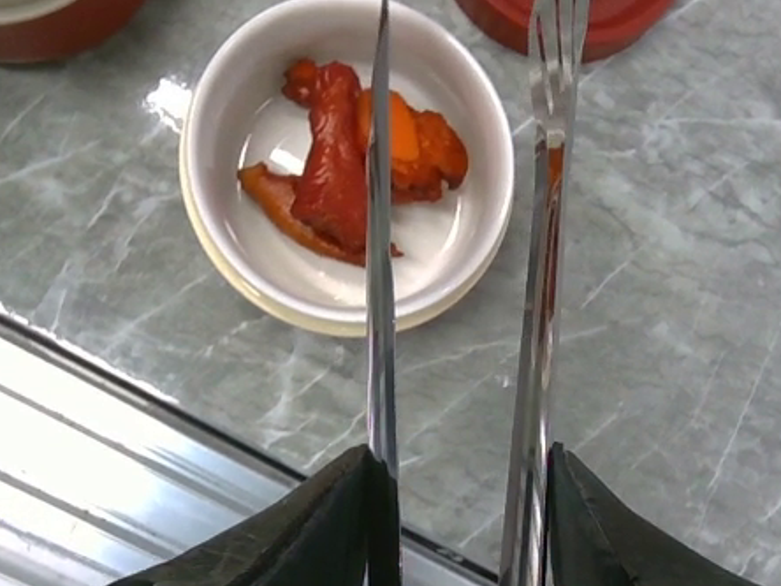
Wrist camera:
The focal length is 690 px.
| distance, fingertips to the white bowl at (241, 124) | 169 millimeters |
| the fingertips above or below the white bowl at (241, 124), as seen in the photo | below |
